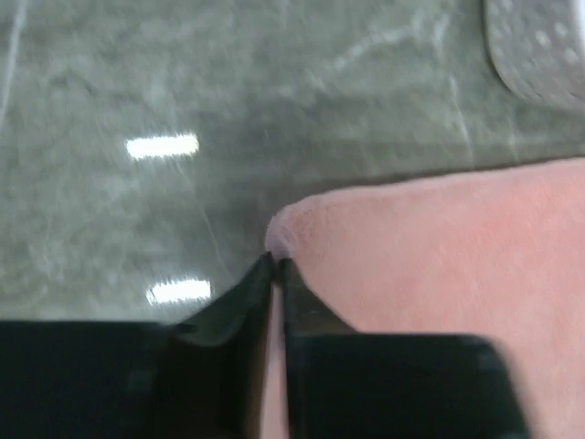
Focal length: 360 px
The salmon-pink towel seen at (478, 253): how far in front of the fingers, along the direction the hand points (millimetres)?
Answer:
I'd say 59 mm.
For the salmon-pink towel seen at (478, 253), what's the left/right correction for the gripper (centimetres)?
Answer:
Just about 13.4 cm right.
